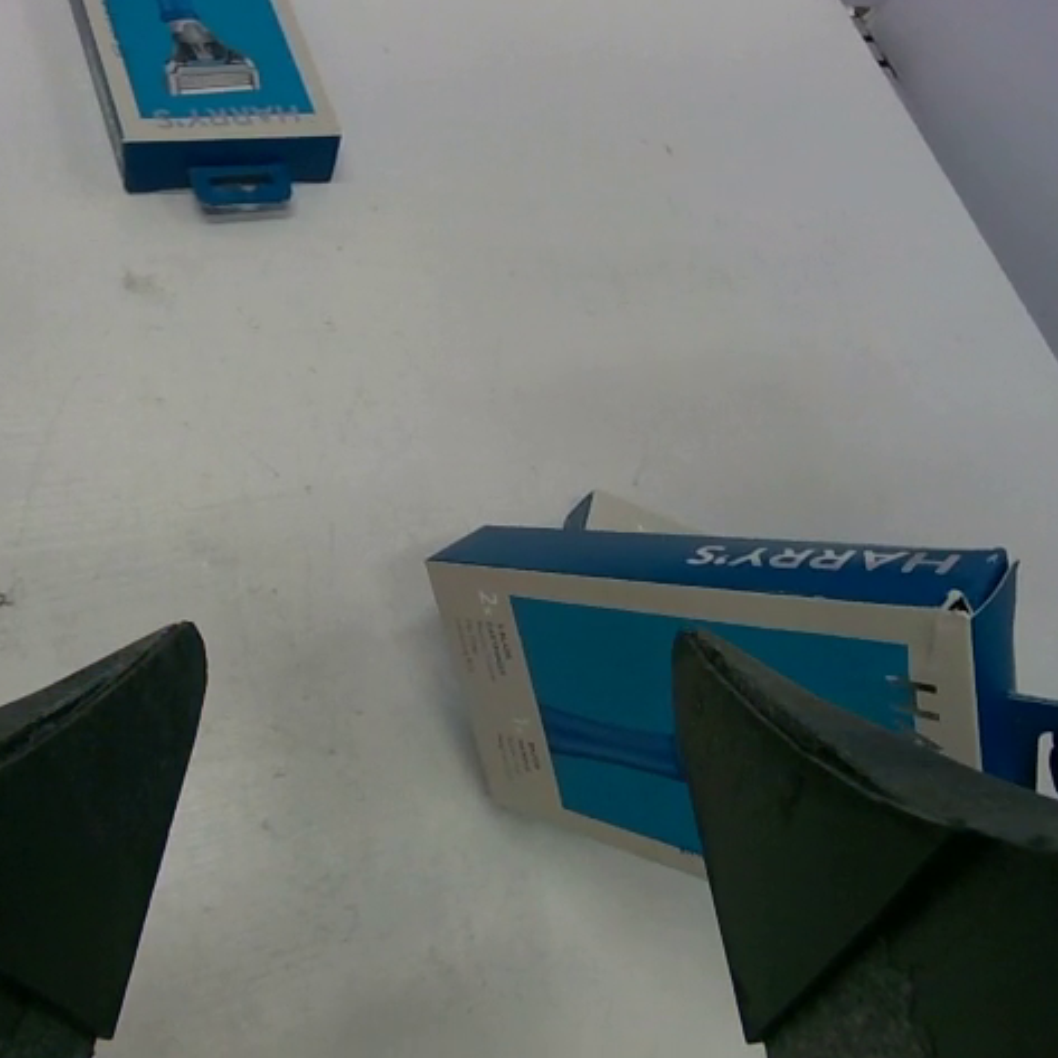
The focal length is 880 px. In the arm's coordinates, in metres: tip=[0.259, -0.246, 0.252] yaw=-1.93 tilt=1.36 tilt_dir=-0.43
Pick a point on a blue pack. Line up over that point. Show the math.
Blue pack: pixel (209, 86)
Going straight down, the gripper lands at: (273, 834)
Offset right in the picture ≈ -0.078 m
Offset up in the picture ≈ 0.359 m
Picture right, in the arm's axes = (cos(yaw), sin(yaw)) = (cos(-1.93), sin(-1.93)) = (-0.352, -0.936)
Picture up, in the arm's axes = (-sin(yaw), cos(yaw)) = (0.936, -0.352)
Move = offset right * picture right + offset up * picture up = -0.078 * (-0.352, -0.936) + 0.359 * (0.936, -0.352) = (0.363, -0.053) m
Target = tip + move = (0.259, -0.246) + (0.363, -0.053) = (0.622, -0.299) m
Distance to move = sqrt(0.363^2 + (-0.053)^2) = 0.367 m
Lined up before moving (within 0.02 m)? 0.367 >= 0.02, so no
